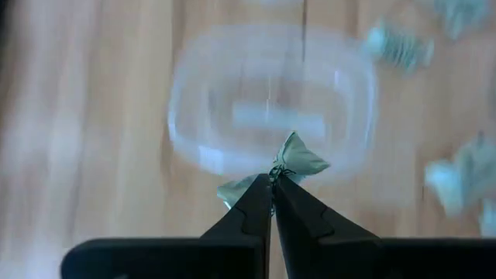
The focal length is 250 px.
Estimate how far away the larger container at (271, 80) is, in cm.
22.3
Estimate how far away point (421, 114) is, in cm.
19.4
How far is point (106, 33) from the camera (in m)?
0.272
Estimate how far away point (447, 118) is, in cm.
19.0
